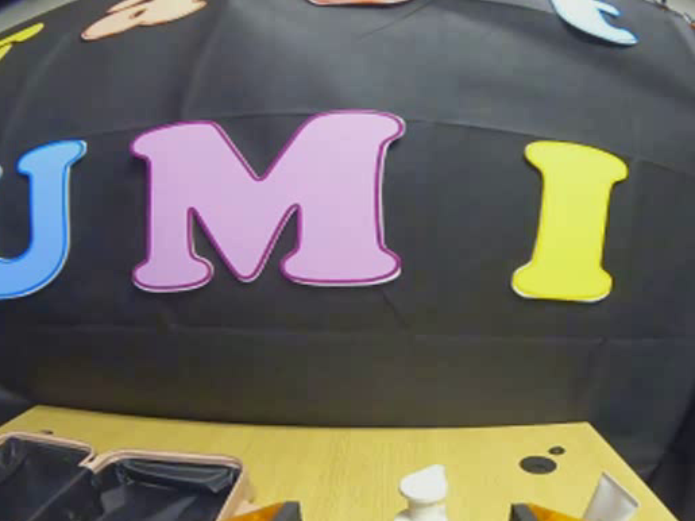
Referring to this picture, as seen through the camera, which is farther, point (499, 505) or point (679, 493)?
point (679, 493)

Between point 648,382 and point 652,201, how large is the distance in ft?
1.181

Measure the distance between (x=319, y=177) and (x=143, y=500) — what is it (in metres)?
0.514

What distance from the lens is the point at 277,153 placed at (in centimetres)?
50.2

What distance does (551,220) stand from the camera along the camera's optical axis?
502 mm

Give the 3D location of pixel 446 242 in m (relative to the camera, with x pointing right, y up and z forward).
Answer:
(0.124, 0.030, 0.518)

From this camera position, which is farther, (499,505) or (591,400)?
(591,400)

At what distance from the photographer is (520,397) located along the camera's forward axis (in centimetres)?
56.1

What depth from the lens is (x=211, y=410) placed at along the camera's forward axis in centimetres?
60.0

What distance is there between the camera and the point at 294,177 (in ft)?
1.668

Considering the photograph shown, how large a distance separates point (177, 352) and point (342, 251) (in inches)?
12.05

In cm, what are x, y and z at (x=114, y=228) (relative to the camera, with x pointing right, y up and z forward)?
(-35.5, 8.7, 54.4)

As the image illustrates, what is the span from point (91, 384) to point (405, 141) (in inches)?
26.78

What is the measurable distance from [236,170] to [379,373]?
380 millimetres

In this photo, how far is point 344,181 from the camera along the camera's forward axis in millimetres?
507

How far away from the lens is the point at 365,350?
556mm

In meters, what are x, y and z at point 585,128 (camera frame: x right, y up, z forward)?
(0.311, 0.244, 0.471)

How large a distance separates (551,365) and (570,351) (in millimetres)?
39

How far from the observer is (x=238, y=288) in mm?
546

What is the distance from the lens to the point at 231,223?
526 millimetres
